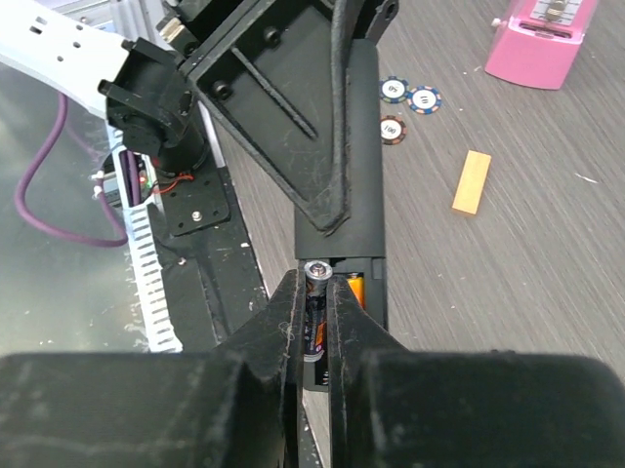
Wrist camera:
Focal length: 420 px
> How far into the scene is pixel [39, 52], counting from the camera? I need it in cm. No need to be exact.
approximately 35 centimeters
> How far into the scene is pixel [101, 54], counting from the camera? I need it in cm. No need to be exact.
approximately 37 centimeters
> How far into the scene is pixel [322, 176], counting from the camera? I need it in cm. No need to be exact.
approximately 17 centimeters
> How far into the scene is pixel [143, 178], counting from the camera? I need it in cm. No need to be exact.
approximately 50 centimeters
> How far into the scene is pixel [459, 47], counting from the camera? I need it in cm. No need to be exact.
approximately 54 centimeters
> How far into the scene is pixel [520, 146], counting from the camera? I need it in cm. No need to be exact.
approximately 48 centimeters
